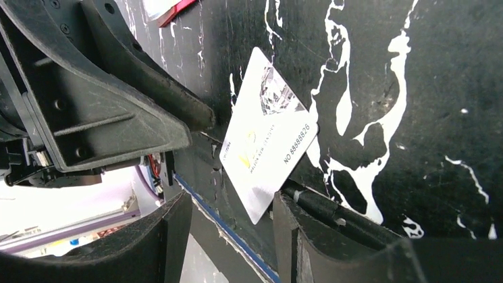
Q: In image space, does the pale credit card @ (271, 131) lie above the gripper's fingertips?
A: Yes.
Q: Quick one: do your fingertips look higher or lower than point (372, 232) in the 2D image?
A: In the 2D image, the fingertips appear higher than point (372, 232).
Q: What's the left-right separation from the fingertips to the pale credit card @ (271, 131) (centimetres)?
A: I'd say 2.0 centimetres to the right.
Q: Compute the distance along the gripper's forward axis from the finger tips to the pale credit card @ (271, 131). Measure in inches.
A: 0.7 inches in the pointing direction.
